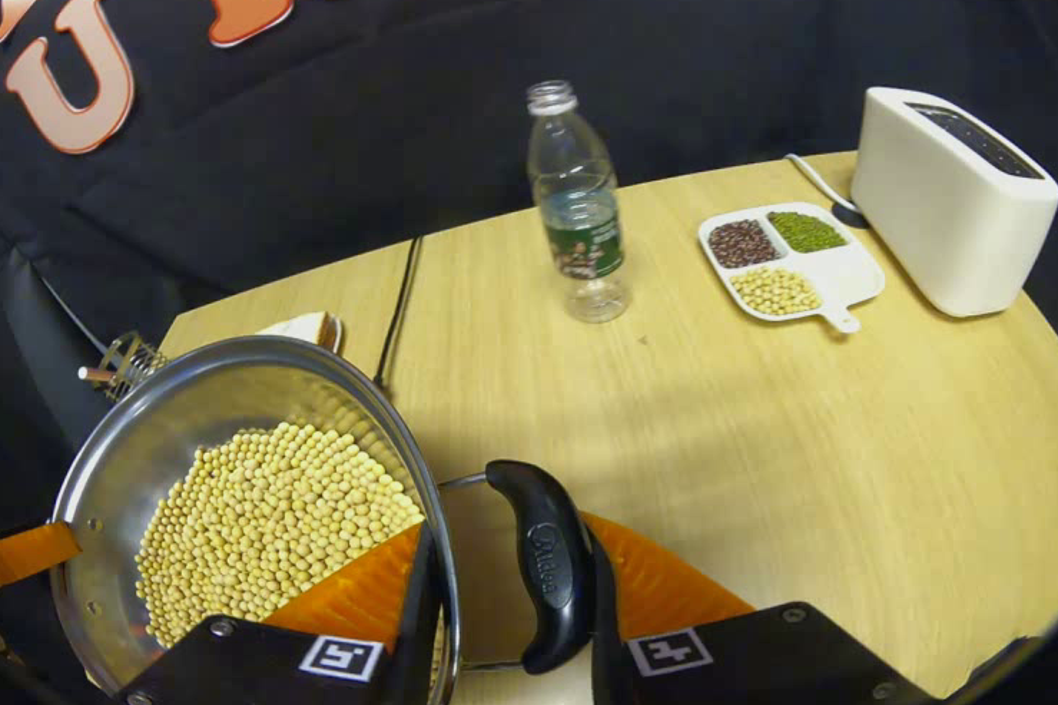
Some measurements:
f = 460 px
width (the plastic bottle seen at (569, 158)): 5.6 cm
camera depth of the plastic bottle seen at (569, 158): 28.5 cm
